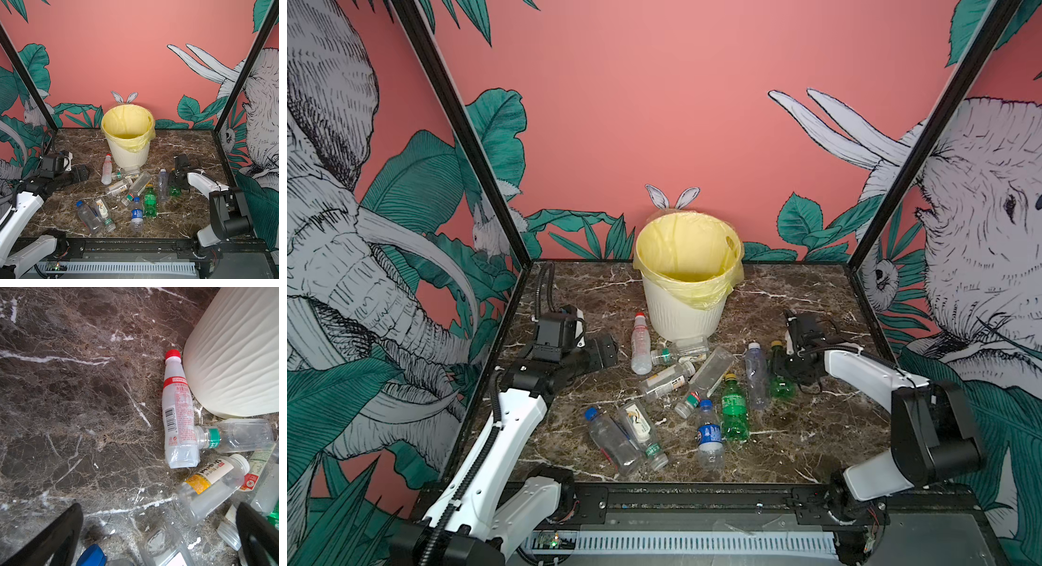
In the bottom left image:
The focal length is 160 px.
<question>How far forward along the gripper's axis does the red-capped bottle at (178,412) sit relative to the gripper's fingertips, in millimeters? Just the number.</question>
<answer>167</answer>
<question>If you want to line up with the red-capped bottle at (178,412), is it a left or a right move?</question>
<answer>right</answer>
